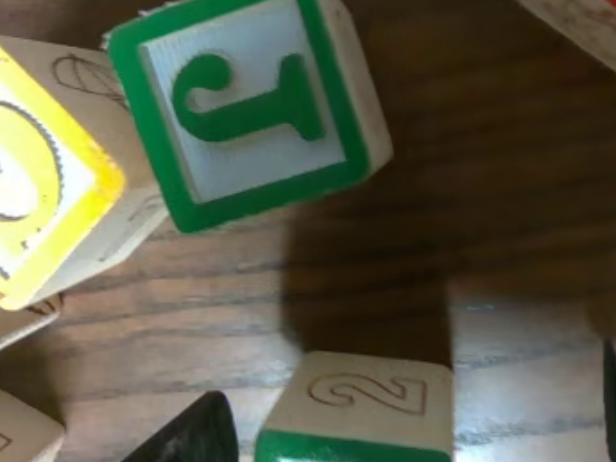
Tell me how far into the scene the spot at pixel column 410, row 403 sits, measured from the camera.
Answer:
9.8 cm
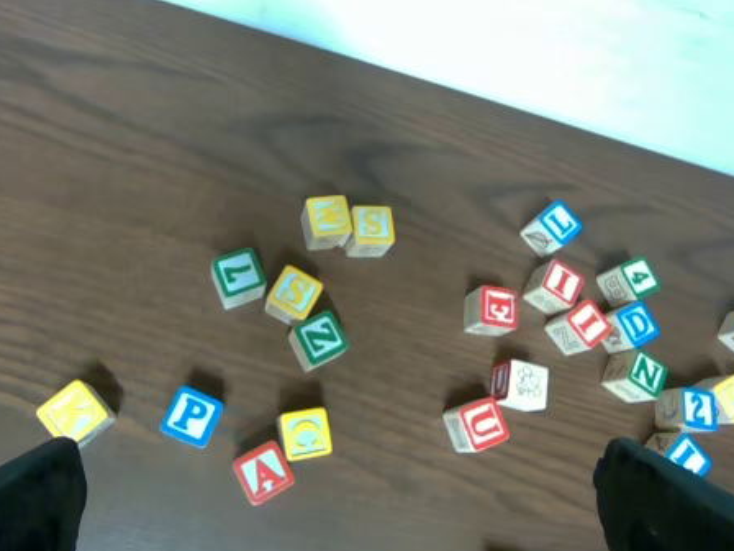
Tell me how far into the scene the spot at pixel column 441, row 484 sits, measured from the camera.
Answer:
38.2 cm
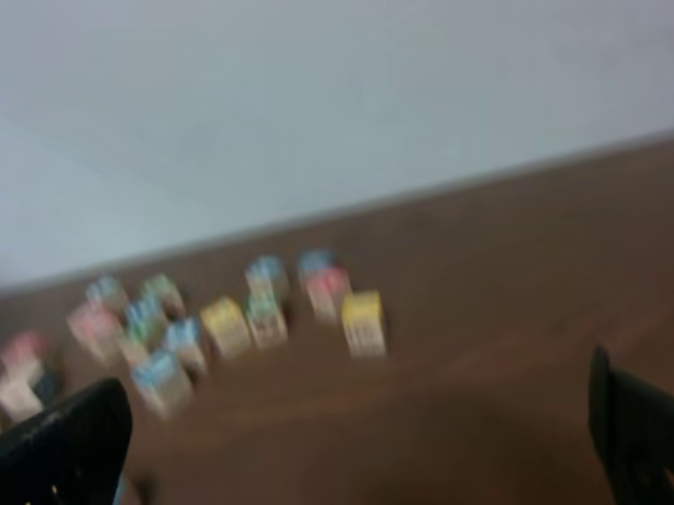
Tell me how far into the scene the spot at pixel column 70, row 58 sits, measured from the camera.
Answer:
52.5 cm
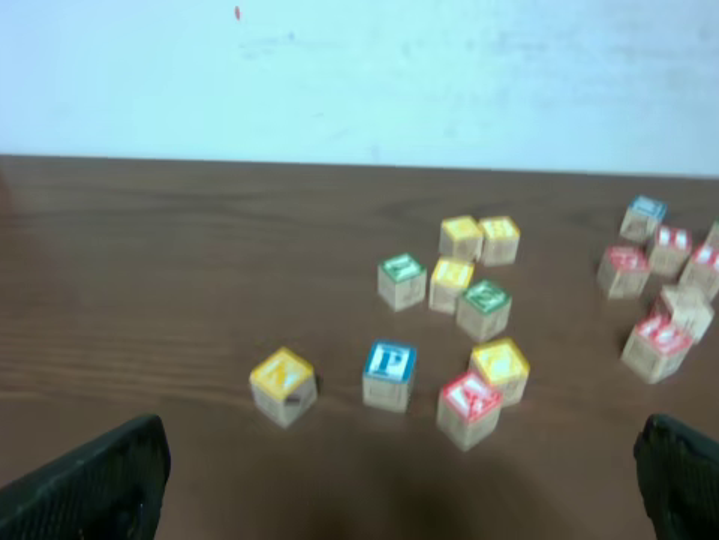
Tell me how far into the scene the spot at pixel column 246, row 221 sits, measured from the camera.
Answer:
51.0 cm
